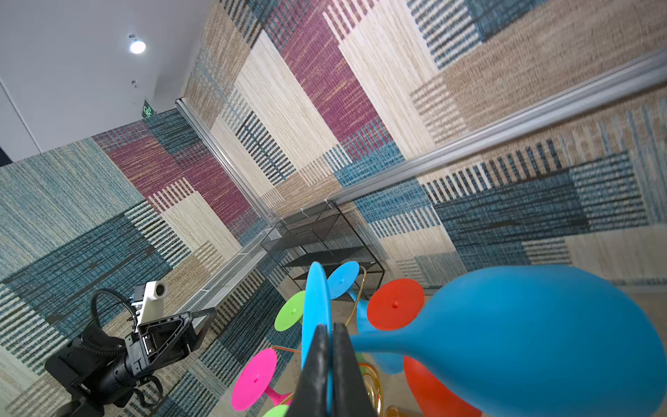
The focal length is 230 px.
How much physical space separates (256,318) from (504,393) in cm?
92.0

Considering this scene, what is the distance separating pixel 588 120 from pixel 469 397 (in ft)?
1.57

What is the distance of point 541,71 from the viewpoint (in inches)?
14.43

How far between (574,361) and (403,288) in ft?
0.68

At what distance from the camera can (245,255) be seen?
83.0 centimetres

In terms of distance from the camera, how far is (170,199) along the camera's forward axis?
31.38 inches

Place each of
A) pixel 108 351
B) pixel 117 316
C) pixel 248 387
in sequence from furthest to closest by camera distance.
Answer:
pixel 117 316 > pixel 108 351 > pixel 248 387

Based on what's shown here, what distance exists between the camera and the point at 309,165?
730 mm

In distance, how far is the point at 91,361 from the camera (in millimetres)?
379

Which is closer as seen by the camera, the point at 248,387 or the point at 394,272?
the point at 248,387

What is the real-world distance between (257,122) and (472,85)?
57.2 centimetres

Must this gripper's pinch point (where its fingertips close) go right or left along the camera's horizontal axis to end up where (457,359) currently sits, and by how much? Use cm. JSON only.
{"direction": "right", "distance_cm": 6.3}

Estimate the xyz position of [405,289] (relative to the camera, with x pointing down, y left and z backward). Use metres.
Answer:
(0.101, -0.097, -0.302)

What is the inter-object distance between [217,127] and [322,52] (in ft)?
1.74

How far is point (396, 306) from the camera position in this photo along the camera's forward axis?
0.29m

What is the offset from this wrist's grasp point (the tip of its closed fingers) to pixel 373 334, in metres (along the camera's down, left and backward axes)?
(0.014, -0.024, -0.031)

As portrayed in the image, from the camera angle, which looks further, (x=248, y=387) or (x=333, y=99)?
(x=333, y=99)

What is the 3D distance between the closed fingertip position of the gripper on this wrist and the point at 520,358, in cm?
9.0

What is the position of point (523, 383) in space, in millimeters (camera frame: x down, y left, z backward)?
(74, -86, -104)

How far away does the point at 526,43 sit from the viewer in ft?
1.17

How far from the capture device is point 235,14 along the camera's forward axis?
1.828ft

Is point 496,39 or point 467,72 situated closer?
point 496,39

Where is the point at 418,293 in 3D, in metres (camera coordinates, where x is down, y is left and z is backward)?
(0.099, -0.107, -0.285)

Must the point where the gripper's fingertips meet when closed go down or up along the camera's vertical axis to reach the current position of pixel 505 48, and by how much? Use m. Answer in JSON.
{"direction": "up", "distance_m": 0.284}

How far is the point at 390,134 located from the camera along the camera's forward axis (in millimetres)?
546

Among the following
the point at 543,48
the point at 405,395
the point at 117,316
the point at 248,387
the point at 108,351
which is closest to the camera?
the point at 248,387

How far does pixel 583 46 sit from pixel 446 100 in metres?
0.18
